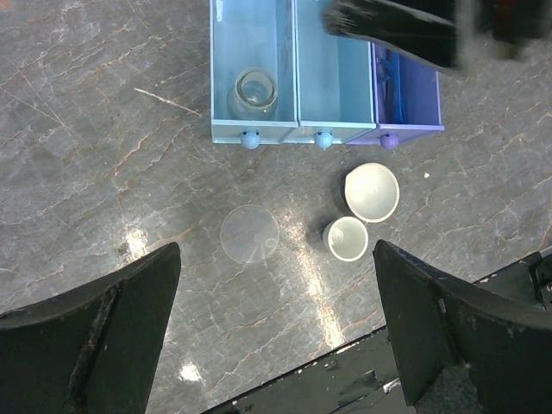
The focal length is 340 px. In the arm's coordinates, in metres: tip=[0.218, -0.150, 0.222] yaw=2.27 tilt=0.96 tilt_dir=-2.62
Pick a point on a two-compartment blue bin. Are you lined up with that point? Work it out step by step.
Two-compartment blue bin: pixel (324, 73)
Where the gripper would land if it went straight down: (230, 238)
Gap right in the image ≈ 0.103 m
Gap up in the image ≈ 0.184 m
Image right, in the arm's axes = (cos(yaw), sin(yaw)) = (cos(2.27), sin(2.27)) = (-0.644, 0.765)
Image up, in the arm's axes = (-sin(yaw), cos(yaw)) = (-0.765, -0.644)
Move = gap right · image right + gap up · image up = 0.103 · (-0.644, 0.765) + 0.184 · (-0.765, -0.644) = (-0.207, -0.040) m
Target = tip + move = (0.218, -0.150) + (-0.207, -0.040) = (0.011, -0.190) m
Distance to move = √((-0.207)² + (-0.040)²) = 0.211 m
Lined up (within 0.02 m)? 0.211 ≥ 0.02, so no
